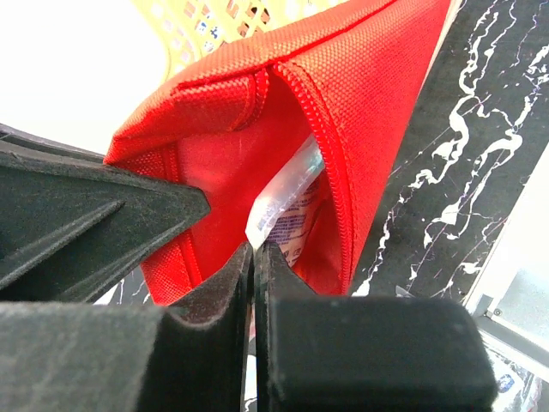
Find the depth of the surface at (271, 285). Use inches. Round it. 4 inches
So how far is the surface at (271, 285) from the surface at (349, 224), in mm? 41 millimetres
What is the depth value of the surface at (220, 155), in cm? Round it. 13 centimetres
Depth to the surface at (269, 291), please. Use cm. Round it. 9 centimetres
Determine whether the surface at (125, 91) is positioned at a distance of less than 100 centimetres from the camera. yes
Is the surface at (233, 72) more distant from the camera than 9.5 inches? no
